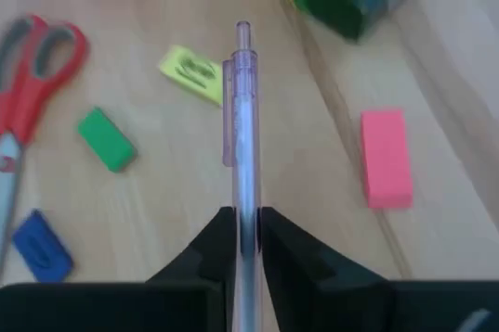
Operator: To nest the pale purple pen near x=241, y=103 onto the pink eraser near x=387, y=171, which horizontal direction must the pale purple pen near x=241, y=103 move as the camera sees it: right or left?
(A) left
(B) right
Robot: B
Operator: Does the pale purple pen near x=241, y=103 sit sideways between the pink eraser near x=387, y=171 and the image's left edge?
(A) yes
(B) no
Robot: A
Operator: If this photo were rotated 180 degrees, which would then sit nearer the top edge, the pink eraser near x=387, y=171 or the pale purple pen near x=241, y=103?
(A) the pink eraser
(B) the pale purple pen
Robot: A
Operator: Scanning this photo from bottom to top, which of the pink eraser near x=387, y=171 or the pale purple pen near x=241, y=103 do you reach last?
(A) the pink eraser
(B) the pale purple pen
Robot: B
